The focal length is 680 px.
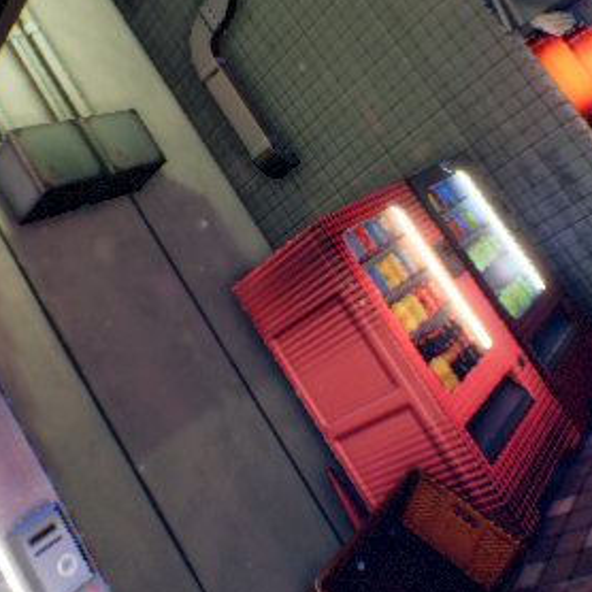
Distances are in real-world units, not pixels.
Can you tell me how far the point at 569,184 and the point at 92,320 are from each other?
3748 millimetres

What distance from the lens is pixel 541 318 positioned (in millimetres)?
5103

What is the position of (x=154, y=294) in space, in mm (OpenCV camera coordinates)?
(-867, -27, 4184)

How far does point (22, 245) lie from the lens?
3.75 m

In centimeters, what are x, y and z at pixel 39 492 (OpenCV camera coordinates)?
(-86, 64, 238)

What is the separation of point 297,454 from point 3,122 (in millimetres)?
2664

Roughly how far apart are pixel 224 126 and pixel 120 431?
4.29 metres

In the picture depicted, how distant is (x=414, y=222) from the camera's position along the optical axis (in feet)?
15.1

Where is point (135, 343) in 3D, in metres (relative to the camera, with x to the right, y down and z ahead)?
(-0.92, 0.25, 3.96)

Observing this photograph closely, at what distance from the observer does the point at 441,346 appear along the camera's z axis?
4.32 m

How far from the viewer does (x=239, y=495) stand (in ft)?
13.1

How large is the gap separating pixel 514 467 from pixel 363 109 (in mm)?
3426

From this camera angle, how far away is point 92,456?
354 cm

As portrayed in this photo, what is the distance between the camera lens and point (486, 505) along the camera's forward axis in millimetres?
3958

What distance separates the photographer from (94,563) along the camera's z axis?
94.6 inches

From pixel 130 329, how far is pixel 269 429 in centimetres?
105

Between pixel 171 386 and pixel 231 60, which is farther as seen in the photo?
pixel 231 60

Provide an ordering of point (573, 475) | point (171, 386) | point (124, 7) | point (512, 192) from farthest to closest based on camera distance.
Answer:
point (124, 7) > point (512, 192) > point (573, 475) > point (171, 386)

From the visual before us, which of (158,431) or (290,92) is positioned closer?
(158,431)

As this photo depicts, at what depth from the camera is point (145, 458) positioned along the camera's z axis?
3.72 meters

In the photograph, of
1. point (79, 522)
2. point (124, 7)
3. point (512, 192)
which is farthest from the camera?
point (124, 7)

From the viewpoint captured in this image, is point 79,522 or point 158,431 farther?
point 158,431

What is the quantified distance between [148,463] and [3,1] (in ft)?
7.86
